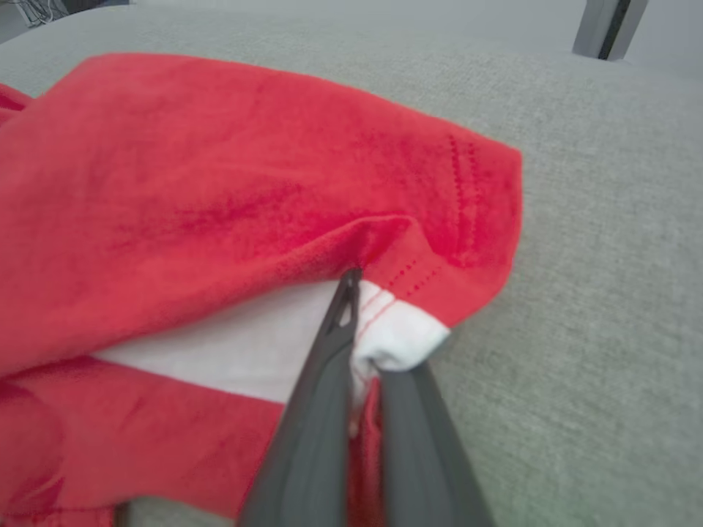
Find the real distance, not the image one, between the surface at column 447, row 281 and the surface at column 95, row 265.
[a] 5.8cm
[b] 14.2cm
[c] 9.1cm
[c] 9.1cm
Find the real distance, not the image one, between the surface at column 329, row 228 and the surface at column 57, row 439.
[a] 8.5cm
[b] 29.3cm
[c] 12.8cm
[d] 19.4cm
[a] 8.5cm
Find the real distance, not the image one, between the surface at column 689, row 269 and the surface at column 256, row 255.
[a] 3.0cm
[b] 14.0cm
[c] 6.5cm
[b] 14.0cm
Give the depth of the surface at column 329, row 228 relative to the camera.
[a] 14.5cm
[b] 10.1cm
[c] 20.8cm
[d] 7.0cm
[b] 10.1cm
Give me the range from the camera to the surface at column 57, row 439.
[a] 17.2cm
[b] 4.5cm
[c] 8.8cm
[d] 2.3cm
[c] 8.8cm
